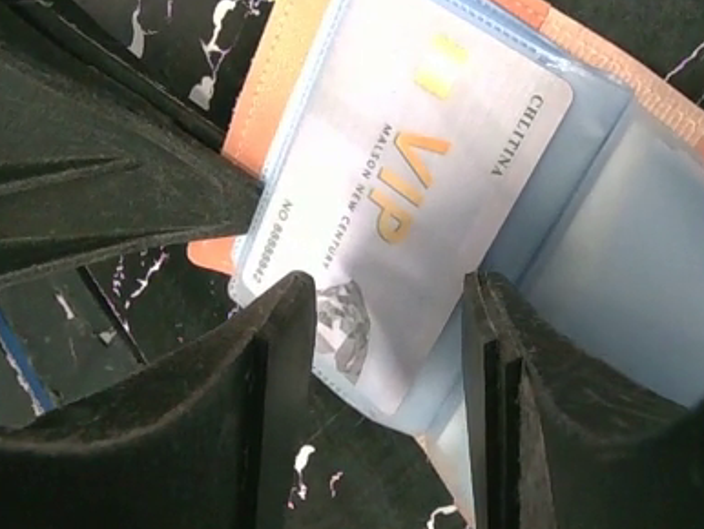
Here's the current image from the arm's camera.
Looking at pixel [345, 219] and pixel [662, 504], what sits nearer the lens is pixel [662, 504].
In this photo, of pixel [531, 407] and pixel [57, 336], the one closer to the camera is pixel [531, 407].
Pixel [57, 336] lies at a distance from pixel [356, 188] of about 0.186 m.
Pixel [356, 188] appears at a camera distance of 0.158 m.
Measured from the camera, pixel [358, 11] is 0.149 m away.
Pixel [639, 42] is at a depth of 0.128 m.
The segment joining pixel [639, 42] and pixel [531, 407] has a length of 0.083 m.
